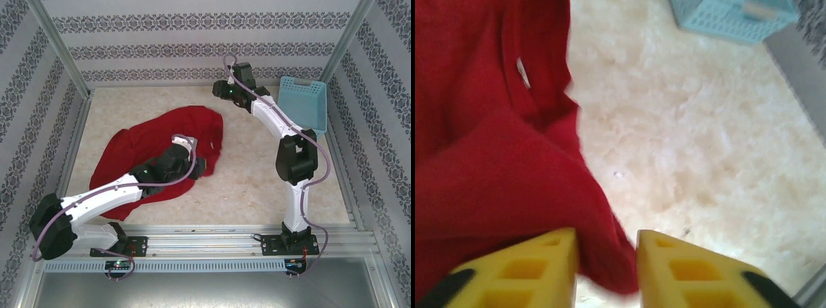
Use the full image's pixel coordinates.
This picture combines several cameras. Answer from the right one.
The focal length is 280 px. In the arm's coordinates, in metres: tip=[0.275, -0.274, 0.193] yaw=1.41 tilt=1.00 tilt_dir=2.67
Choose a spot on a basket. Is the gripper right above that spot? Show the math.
Basket: at (730, 3)
Going straight down, the gripper lands at: (608, 242)
Offset right in the image ~ 0.231 m
Offset up in the image ~ 0.350 m
Image right, in the arm's axes = (cos(yaw), sin(yaw)) = (cos(1.41), sin(1.41)) = (0.160, 0.987)
Image up, in the arm's axes = (-sin(yaw), cos(yaw)) = (-0.987, 0.160)
Move = offset right * image right + offset up * image up = 0.231 * (0.160, 0.987) + 0.350 * (-0.987, 0.160) = (-0.308, 0.284) m
Target = tip + move = (0.275, -0.274) + (-0.308, 0.284) = (-0.033, 0.010) m
Distance to move = sqrt((-0.308)**2 + 0.284**2) = 0.419 m
Lined up (within 0.02 m)? 0.419 >= 0.02, so no
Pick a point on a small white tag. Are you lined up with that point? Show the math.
Small white tag: at (523, 73)
Going straight down, the gripper lands at: (608, 242)
Offset right in the image ~ -0.028 m
Offset up in the image ~ 0.161 m
Image right, in the arm's axes = (cos(yaw), sin(yaw)) = (cos(1.41), sin(1.41)) = (0.160, 0.987)
Image up, in the arm's axes = (-sin(yaw), cos(yaw)) = (-0.987, 0.160)
Move = offset right * image right + offset up * image up = -0.028 * (0.160, 0.987) + 0.161 * (-0.987, 0.160) = (-0.163, -0.002) m
Target = tip + move = (0.275, -0.274) + (-0.163, -0.002) = (0.112, -0.276) m
Distance to move = sqrt((-0.163)**2 + (-0.002)**2) = 0.163 m
Lined up (within 0.02 m)? 0.163 >= 0.02, so no
